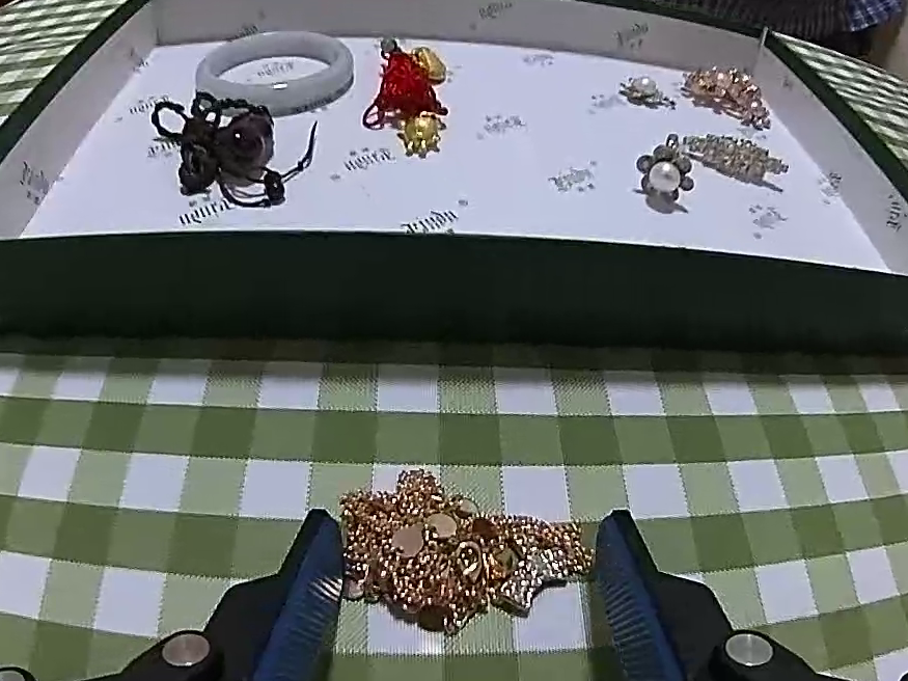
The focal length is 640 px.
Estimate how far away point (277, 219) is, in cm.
18.6
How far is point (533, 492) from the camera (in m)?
0.139
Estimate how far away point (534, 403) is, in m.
0.155
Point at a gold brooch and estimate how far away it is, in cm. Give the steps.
Location: (421, 549)
Opposite edges: (342, 518), (536, 591)
Size in pixels = √((536 - 342)² + (591 - 518)²) = 207 px
Physical size ≈ 4.2 cm
Distance = focal length × physical size / size in pixels = 640 × 4.2 / 207 = 13.0 cm
